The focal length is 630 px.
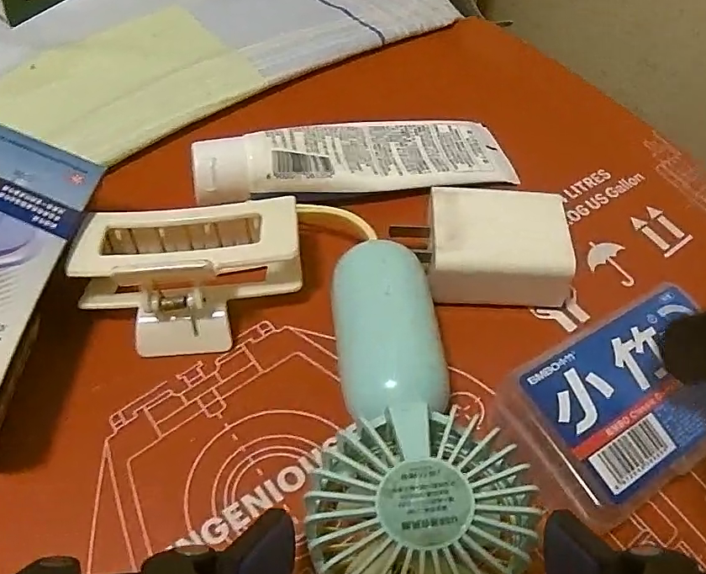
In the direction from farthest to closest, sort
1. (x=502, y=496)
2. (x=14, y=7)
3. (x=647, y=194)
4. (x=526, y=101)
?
(x=14, y=7) → (x=526, y=101) → (x=647, y=194) → (x=502, y=496)

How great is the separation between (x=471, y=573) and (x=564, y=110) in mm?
256

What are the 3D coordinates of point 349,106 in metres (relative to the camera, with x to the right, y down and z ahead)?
(-0.003, -0.092, 0.311)

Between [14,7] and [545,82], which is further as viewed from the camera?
[14,7]

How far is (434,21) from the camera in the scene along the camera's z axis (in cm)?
36.2

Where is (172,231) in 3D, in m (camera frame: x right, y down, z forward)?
(-0.066, -0.021, 0.224)

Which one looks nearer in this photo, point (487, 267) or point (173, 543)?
point (173, 543)

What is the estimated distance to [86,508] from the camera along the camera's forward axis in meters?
0.184

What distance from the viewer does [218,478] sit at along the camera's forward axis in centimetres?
19.2

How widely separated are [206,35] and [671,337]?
0.309 metres

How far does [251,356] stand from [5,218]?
106 mm

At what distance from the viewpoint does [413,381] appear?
0.168 meters

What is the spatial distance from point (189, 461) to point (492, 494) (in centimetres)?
10.3

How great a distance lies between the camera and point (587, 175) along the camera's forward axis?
0.924 ft

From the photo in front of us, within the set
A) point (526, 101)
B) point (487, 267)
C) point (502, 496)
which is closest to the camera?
point (502, 496)

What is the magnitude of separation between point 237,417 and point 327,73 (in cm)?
20.2

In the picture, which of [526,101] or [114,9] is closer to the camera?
[526,101]

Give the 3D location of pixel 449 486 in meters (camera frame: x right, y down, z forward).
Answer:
(0.023, 0.047, 0.142)

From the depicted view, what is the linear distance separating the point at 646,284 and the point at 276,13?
0.270 meters

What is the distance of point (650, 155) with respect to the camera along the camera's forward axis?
29.5cm

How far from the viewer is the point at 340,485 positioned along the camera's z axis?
5.85 inches

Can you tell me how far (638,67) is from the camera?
777 mm

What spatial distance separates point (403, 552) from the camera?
0.455ft
